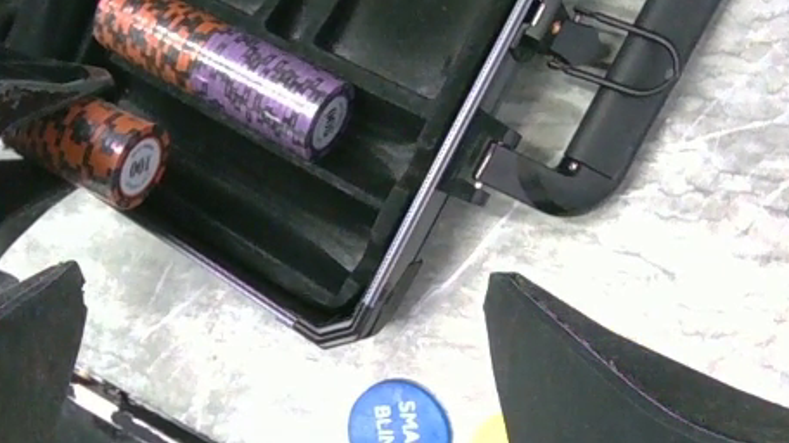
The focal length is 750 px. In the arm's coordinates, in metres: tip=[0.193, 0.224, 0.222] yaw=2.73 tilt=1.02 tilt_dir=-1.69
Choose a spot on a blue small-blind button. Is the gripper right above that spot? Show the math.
Blue small-blind button: pixel (400, 433)
Going straight down, the gripper lands at: (493, 267)
Gap right in the image ≈ -0.043 m
Gap up in the image ≈ -0.077 m
Image right, in the arm's axes = (cos(yaw), sin(yaw)) = (cos(2.73), sin(2.73)) = (-0.916, 0.400)
Image up, in the arm's axes = (-sin(yaw), cos(yaw)) = (-0.400, -0.916)
Move = gap right × image right + gap up × image up = -0.043 × (-0.916, 0.400) + (-0.077) × (-0.400, -0.916) = (0.070, 0.053) m
New position = tip + move = (0.193, 0.224) + (0.070, 0.053) = (0.263, 0.277) m
Length of the move = √(0.070² + 0.053²) = 0.088 m
Lined up (within 0.02 m)? 0.088 ≥ 0.02, so no
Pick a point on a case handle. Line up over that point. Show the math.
Case handle: pixel (635, 73)
Going straight down, the gripper lands at: (493, 267)
Gap right in the image ≈ 0.062 m
Gap up in the image ≈ 0.080 m
Image right, in the arm's axes = (cos(yaw), sin(yaw)) = (cos(2.73), sin(2.73)) = (-0.916, 0.400)
Image up, in the arm's axes = (-sin(yaw), cos(yaw)) = (-0.400, -0.916)
Move = gap right × image right + gap up × image up = 0.062 × (-0.916, 0.400) + 0.080 × (-0.400, -0.916) = (-0.089, -0.048) m
New position = tip + move = (0.193, 0.224) + (-0.089, -0.048) = (0.104, 0.176) m
Length of the move = √((-0.089)² + (-0.048)²) = 0.101 m
Lined up before moving (within 0.02 m)? 0.101 ≥ 0.02, so no
